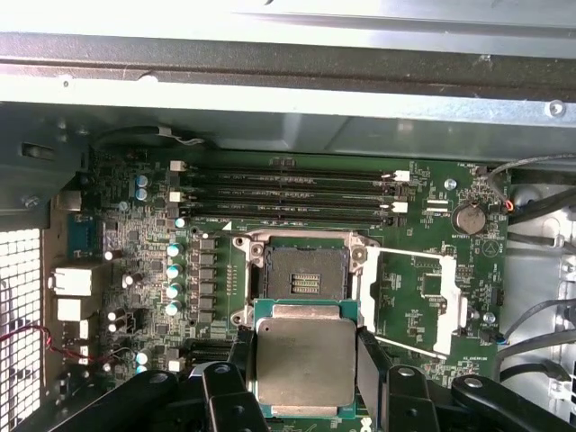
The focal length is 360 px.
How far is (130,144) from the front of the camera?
0.790 feet

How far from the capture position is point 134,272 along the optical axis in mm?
255

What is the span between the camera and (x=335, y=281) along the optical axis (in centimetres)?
25.2

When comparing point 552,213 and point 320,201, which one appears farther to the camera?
point 552,213

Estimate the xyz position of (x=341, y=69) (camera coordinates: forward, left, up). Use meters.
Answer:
(0.099, -0.015, 0.043)

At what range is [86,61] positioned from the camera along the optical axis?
0.099 m

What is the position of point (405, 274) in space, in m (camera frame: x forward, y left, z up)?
(0.256, -0.086, -0.037)

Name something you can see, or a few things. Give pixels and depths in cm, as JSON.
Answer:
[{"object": "green motherboard", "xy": [134, 297], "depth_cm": 25.6}, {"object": "square black socket", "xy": [305, 283], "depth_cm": 25.3}]

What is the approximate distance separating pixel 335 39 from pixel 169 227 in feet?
0.595

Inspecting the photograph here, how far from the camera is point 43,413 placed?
0.727 ft

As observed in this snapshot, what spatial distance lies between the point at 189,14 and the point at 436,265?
0.255 metres

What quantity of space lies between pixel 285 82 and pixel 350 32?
0.193 meters

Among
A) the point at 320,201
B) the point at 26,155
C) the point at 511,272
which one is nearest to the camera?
the point at 26,155

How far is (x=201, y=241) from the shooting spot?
247 mm

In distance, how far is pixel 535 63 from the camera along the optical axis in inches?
3.86

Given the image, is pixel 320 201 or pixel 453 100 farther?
pixel 320 201

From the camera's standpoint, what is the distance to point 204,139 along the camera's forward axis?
23.8cm

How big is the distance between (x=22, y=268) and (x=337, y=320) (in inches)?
7.13
